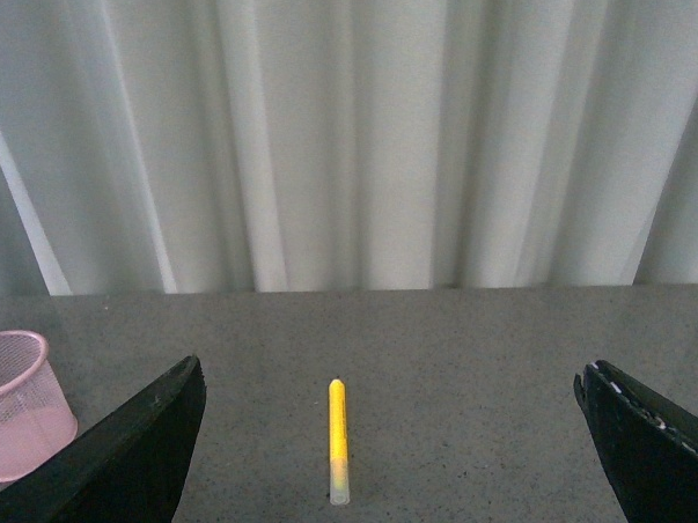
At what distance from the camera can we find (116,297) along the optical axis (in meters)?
0.634

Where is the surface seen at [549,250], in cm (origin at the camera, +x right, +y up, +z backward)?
(29.7, 1.6, -68.4)

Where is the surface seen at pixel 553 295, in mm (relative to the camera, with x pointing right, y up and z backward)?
(283, -47, -635)

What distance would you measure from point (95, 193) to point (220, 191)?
0.164 m

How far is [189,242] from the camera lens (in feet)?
2.052

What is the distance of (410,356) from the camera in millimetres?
522

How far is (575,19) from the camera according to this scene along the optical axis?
0.490 meters

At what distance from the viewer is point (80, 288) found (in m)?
0.648

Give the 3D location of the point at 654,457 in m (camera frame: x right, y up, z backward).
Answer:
(0.052, -0.033, -0.077)

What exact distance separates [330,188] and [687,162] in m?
0.469

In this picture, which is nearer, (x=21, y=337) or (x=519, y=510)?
(x=519, y=510)

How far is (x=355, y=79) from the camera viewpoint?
0.552 meters

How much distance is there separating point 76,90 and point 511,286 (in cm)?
61.9

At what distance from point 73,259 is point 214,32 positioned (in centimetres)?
35.5

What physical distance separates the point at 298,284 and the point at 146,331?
21.0 cm

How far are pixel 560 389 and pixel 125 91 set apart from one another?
563 mm

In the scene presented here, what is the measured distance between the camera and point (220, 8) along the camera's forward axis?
0.503 meters

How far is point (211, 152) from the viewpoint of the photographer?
0.595 metres

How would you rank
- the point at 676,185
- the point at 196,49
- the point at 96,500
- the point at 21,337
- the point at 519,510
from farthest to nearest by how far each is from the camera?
the point at 676,185
the point at 196,49
the point at 21,337
the point at 519,510
the point at 96,500

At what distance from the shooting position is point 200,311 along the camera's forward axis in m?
0.605

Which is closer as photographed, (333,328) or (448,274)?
(333,328)

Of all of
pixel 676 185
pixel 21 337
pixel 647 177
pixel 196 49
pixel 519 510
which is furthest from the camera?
pixel 676 185

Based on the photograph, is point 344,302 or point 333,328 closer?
point 333,328
